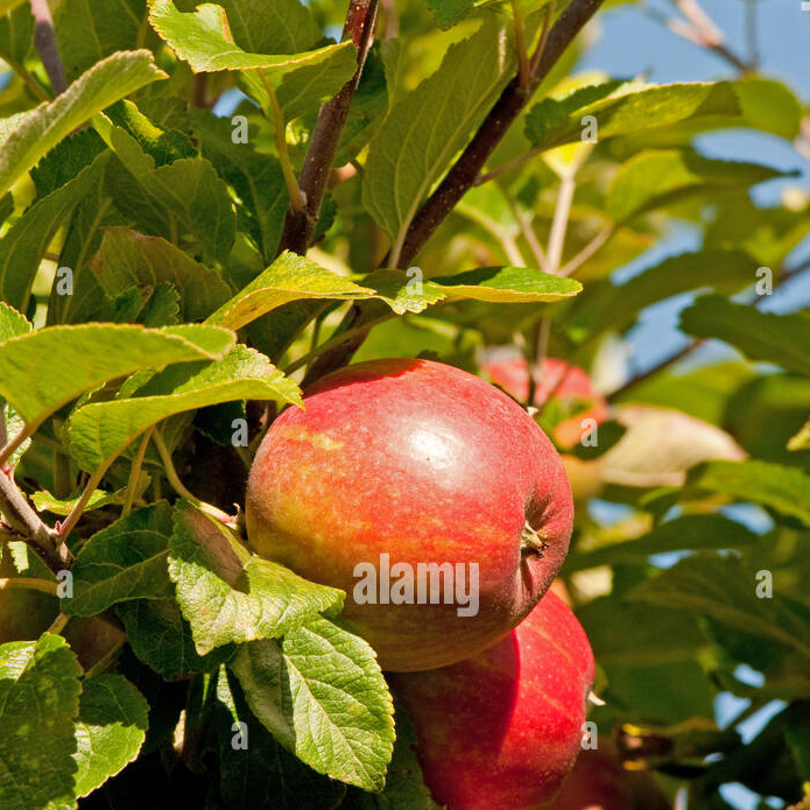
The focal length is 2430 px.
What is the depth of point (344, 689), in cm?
54.0
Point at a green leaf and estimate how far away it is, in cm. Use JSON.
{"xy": [89, 360], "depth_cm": 50.5}
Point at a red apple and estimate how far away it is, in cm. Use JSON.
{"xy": [415, 507], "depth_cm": 55.0}
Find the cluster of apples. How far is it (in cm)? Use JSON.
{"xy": [460, 703], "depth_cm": 60.7}
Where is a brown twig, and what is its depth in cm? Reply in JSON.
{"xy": [359, 37], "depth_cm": 58.3}
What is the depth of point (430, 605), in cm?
55.1
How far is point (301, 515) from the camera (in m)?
0.551
